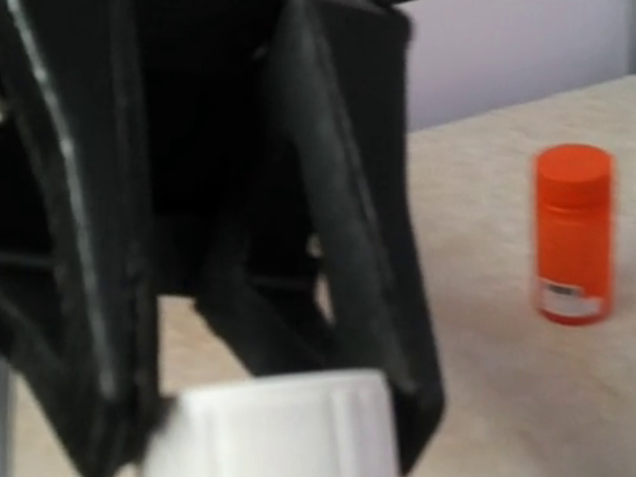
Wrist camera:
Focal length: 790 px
Q: Holding the camera still, in which sideways direction must the orange vial at x=572, y=292 be moved to be centred in the image?
A: Left.
Q: Does the orange vial at x=572, y=292 measure less than 0.084 metres in width?
A: Yes.
